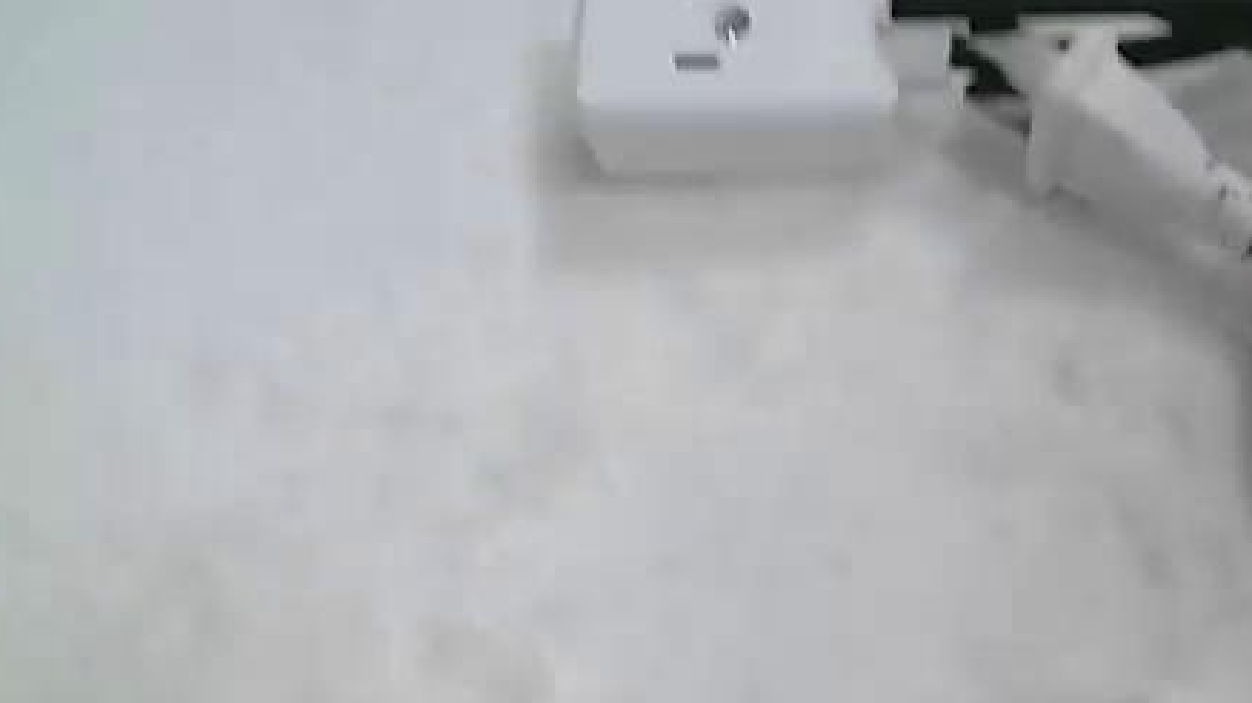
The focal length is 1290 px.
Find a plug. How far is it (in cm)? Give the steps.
Position in the image: (733, 55)
Edges: (578, 55), (947, 55)
Apparent size = 947 - 578 = 369 px
Actual size ~ 5.5 cm
Distance from the camera = focal length * actual size / apparent size = 1290 * 5.5 / 369 = 19.2 cm
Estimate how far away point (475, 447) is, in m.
0.200
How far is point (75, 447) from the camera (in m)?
0.217
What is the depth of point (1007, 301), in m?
0.190
